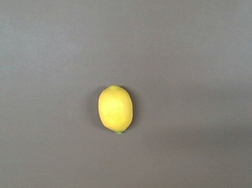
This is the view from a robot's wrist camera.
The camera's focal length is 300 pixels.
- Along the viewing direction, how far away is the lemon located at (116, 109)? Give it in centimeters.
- Somewhere near 52.2 cm.
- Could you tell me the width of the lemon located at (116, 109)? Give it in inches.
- roughly 2.5 in
